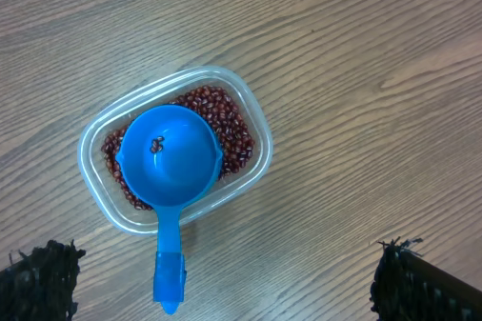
**Question:** How far does the hand need to go straight ahead to be even with the blue scoop? Tell me briefly.
**Answer:** Approx. 6.9 in.

**Question:** side-to-side offset of the blue scoop from fingertips
Tell me briefly.
**Answer:** Just about 2.2 in to the left.

